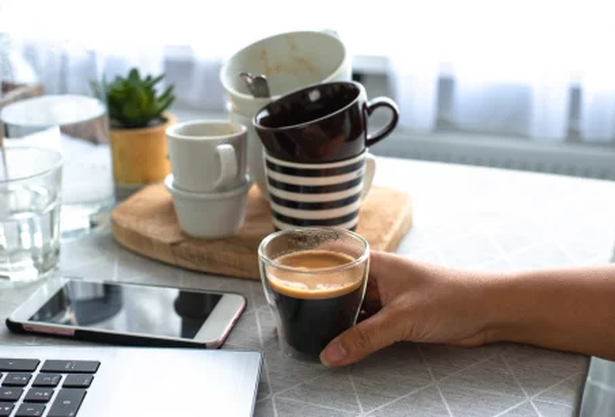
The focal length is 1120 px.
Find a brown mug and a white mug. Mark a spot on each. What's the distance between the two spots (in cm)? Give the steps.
Brown mug: pixel (322, 122), depth ≈ 83.6 cm
White mug: pixel (251, 151), depth ≈ 95.3 cm
Offset across the image ≈ 6.0 cm
Depth offset = 95.3 - 83.6 = 11.7 cm
Total distance = sqrt(offset across the image^2 + depth offset^2) = sqrt(6.0^2 + 11.7^2) = 13.1 cm
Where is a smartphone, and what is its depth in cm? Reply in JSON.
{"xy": [129, 313], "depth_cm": 81.5}
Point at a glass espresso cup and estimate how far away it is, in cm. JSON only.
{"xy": [314, 285], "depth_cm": 74.3}
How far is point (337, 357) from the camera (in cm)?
74.5
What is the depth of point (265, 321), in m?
0.818
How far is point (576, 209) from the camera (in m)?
1.006
